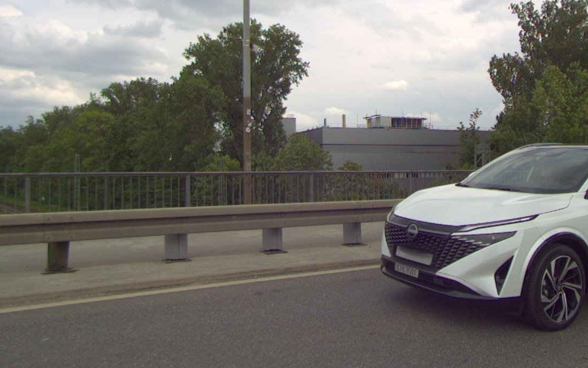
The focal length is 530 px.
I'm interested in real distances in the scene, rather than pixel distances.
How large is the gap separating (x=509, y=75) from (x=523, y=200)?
259 feet

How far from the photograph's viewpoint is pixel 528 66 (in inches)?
2843

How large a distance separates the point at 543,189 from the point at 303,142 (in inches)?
2280

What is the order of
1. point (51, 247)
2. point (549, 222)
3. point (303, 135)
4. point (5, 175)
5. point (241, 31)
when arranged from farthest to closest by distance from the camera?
1. point (303, 135)
2. point (241, 31)
3. point (5, 175)
4. point (51, 247)
5. point (549, 222)

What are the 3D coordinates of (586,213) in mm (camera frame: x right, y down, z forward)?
(2653, 261, 4645)

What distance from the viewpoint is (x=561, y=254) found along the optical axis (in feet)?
14.8

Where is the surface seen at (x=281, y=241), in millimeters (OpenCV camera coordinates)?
(-158, 795, 7753)

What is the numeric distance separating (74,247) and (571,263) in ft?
19.9

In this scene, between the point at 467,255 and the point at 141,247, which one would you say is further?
the point at 141,247

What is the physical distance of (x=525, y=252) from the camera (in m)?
4.49

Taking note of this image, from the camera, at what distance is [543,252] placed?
14.6 feet

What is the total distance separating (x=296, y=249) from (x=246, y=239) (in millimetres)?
1051

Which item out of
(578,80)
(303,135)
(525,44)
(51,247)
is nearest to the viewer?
(51,247)

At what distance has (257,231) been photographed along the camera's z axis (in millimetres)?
8716

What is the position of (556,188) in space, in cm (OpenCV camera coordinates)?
(254, 4, 495)

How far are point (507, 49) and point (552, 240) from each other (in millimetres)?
80390

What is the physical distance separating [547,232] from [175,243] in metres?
4.30

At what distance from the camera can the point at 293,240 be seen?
7.83 m

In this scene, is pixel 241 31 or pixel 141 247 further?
pixel 241 31

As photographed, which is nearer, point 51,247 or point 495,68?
point 51,247

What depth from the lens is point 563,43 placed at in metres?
69.1

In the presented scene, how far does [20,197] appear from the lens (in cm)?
836

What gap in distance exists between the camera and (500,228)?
470cm
